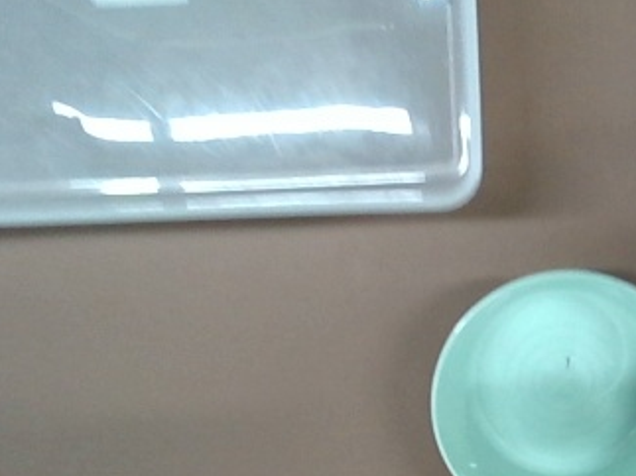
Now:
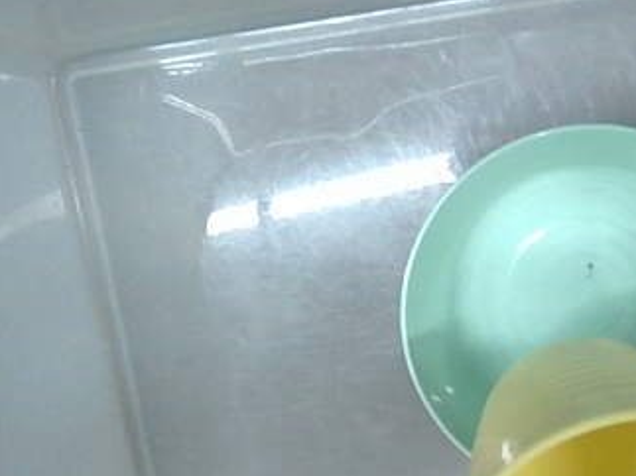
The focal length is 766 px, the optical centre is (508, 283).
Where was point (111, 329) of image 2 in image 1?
out of view
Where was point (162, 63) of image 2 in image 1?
out of view
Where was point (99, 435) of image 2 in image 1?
out of view
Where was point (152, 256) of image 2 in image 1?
out of view
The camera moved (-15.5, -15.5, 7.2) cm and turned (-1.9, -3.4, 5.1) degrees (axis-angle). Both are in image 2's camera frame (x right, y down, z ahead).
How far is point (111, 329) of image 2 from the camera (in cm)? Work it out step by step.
Same point in image 1: out of view, so can't triangulate
Estimated depth ≈ 29.7 cm
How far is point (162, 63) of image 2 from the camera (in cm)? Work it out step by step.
Same point in image 1: out of view, so can't triangulate
Estimated depth ≈ 27.9 cm
